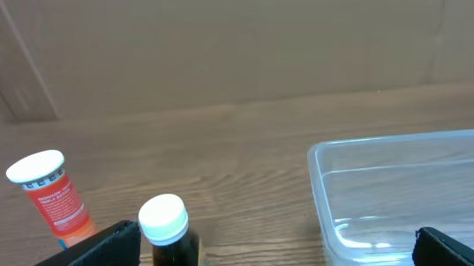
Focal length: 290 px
In the camera's view, which way, right or left, should the white cap at <34, 166> be pushed to move it toward the gripper?

right

Should someone who says the white cap at <34, 166> appears left of the gripper in the wrist camera view be corrected?

no

